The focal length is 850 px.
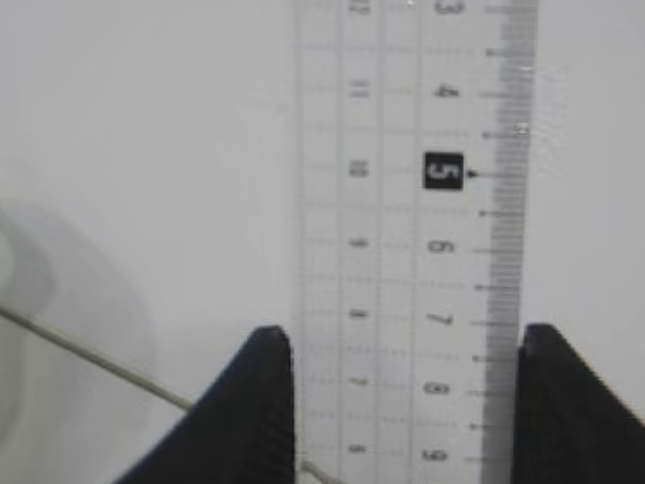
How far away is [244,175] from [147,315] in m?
0.09

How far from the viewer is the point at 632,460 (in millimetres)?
82

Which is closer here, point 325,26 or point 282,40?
point 325,26

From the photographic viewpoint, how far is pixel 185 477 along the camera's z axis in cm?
8.4

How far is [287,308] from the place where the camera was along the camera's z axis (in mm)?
360

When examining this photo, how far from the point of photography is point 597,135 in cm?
45.3

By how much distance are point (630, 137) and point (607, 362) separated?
159mm

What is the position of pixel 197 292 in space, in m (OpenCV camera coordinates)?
(-0.051, 0.021, 0.365)

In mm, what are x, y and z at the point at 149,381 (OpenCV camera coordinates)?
(-64, 52, 334)

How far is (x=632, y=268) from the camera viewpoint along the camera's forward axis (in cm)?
38.5

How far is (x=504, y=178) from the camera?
0.10 meters

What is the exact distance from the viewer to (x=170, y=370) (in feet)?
1.11

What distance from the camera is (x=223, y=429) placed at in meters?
0.09

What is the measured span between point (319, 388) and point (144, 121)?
13.47 inches

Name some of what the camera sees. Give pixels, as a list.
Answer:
- clear plastic ruler (412, 137)

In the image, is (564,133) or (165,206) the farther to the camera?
(564,133)

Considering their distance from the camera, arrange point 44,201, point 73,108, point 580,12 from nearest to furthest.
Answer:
point 44,201 → point 73,108 → point 580,12

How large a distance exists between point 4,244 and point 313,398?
22.1 centimetres
